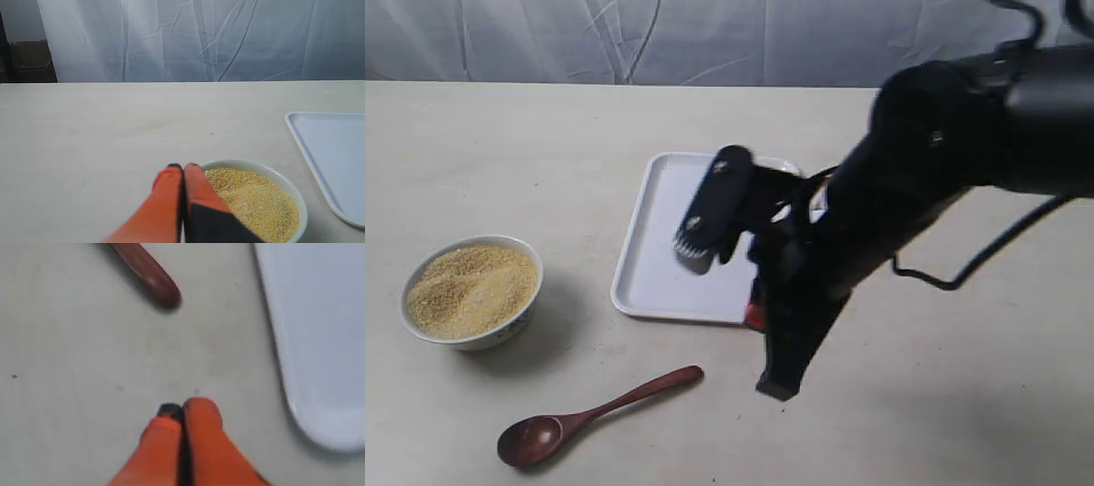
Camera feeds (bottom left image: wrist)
which direction should the robot hand go, and how much, to face the white tray @ <352, 269> straight on
[cm] Format: JSON Use signs: + is right and down. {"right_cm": 10.2, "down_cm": -2.1}
how far do I still have to push forward to be even with the white tray @ <352, 269>
[cm] Format: JSON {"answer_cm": 13.4}
